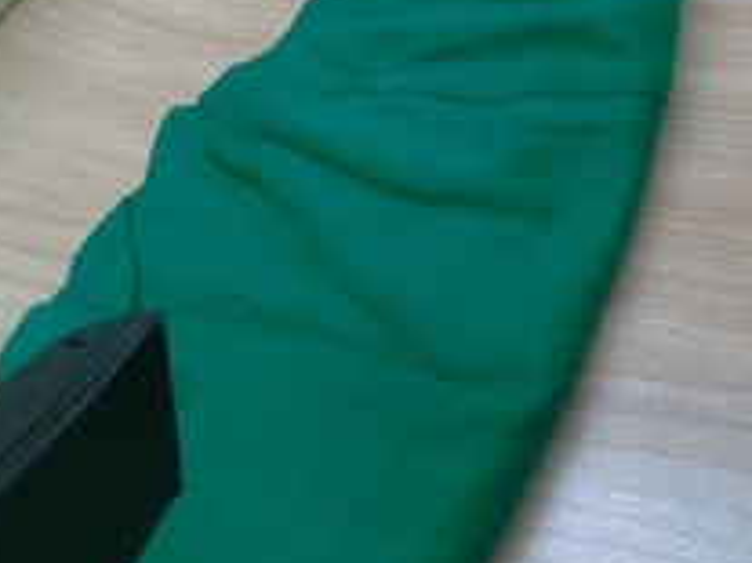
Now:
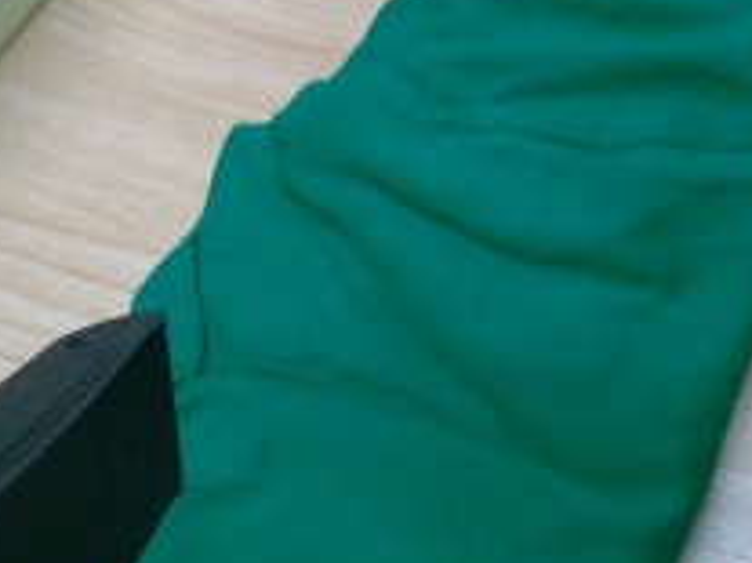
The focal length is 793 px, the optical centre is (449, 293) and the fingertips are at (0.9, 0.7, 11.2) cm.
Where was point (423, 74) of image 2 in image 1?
[333, 49]
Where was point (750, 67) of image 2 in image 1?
[613, 24]
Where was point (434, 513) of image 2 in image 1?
[331, 417]
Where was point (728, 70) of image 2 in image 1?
[594, 29]
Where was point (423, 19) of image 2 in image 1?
[336, 4]
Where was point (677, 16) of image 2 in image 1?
out of view
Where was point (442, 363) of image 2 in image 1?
[342, 292]
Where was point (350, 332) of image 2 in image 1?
[263, 272]
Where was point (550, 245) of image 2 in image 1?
[437, 185]
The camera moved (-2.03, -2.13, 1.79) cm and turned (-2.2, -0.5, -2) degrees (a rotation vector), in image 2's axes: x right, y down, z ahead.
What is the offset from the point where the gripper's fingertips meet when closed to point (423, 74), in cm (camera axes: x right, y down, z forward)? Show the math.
Match in image 1: (333, 49)
Lens distortion: small
Without the rotation = (333, 49) rotated by (2.2, 0.5, 2) degrees = (348, 12)
Disparity in x = 348 - 423 = -75 px
Pixels from centre = 348 - 449 = -101 px
Depth = (focal length × move right - pixels from centre × move ahead) / disparity = (793 × (-2.03) - (-101) × 1.79) / (-75) = (-1609.79 - (-180.79)) / (-75) = -1429 / (-75) = 19.1 cm
Right of the camera = (x - centre x) × depth / focal length = (423 - 449) × 19.1 / 793 = -0.6 cm
Down from the camera = (y - centre y) × depth / focal length = (74 - 293) × 19.1 / 793 = -5.3 cm
Offset = (right, down, depth) - fingertips = (-0.6, -5.3, 19.1) - (0.9, 0.7, 11.2) = (-1.5, -6.0, 7.9) cm
Between the fingers? no
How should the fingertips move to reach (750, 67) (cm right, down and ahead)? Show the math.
Match in image 1: (613, 24)
Lens distortion: small
Without the rotation = (613, 24) rotated by (2.2, 0.5, 2) degrees = (633, -5)
Disparity in x = 633 - 750 = -117 px
Pixels from centre = 633 - 449 = 184 px
Depth = (focal length × move right - pixels from centre × move ahead) / disparity = (793 × (-2.03) - 184 × 1.79) / (-117) = (-1609.79 - 329.36) / (-117) = -1939.15 / (-117) = 16.6 cm
Right of the camera = (x - centre x) × depth / focal length = (750 - 449) × 16.6 / 793 = 6.3 cm
Down from the camera = (y - centre y) × depth / focal length = (67 - 293) × 16.6 / 793 = -4.7 cm
Offset = (right, down, depth) - fingertips = (6.3, -4.7, 16.6) - (0.9, 0.7, 11.2) = (5.4, -5.4, 5.4) cm
Between the fingers? no
